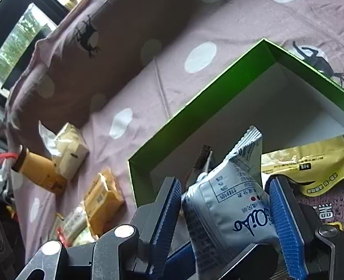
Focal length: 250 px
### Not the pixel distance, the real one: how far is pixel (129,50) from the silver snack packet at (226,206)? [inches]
21.7 in.

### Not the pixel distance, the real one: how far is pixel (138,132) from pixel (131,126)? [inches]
1.4 in.

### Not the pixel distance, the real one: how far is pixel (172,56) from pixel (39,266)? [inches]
18.7 in.

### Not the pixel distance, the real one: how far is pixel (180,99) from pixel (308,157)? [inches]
10.0 in.

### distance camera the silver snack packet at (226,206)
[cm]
10.7 cm.

